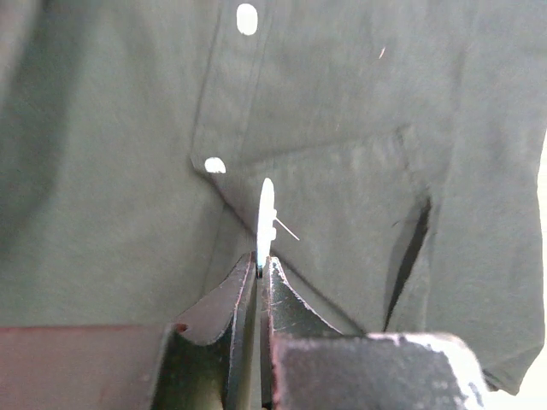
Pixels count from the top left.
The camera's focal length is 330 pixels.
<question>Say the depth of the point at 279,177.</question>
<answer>The point at 279,177 is at a depth of 7.4 inches.</answer>
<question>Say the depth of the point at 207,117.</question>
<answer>The point at 207,117 is at a depth of 7.3 inches.</answer>
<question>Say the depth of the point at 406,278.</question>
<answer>The point at 406,278 is at a depth of 7.6 inches.</answer>
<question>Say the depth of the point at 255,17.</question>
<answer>The point at 255,17 is at a depth of 7.5 inches.</answer>
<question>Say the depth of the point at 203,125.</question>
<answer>The point at 203,125 is at a depth of 7.3 inches.</answer>
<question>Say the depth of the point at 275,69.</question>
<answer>The point at 275,69 is at a depth of 7.6 inches.</answer>
